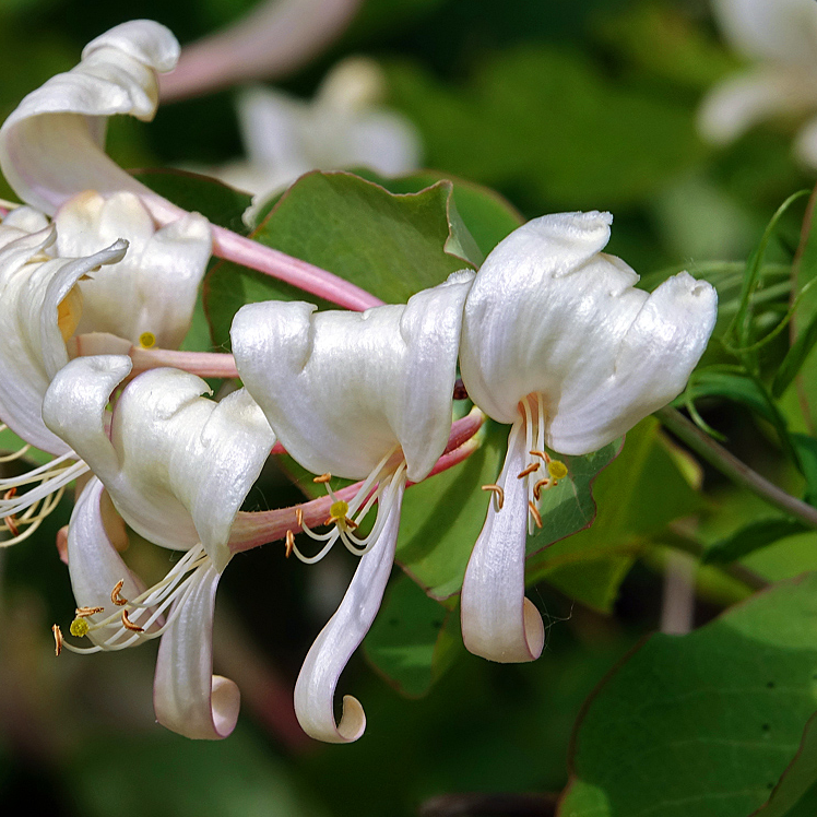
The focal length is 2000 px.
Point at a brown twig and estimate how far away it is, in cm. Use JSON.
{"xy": [808, 510], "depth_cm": 13.4}
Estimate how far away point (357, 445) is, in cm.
11.9
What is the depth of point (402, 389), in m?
0.114
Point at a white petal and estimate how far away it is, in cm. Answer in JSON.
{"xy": [348, 631], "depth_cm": 11.9}
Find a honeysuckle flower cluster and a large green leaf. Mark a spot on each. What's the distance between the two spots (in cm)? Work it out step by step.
Honeysuckle flower cluster: at (158, 404), depth ≈ 11.9 cm
Large green leaf: at (344, 244), depth ≈ 13.6 cm
Difference across the image ≈ 1.6 cm
Depth difference = 13.6 − 11.9 = 1.7 cm
Distance = √(difference across the image² + depth difference²) = √(1.6² + 1.7²) = 2.3 cm
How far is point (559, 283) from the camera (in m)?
0.113
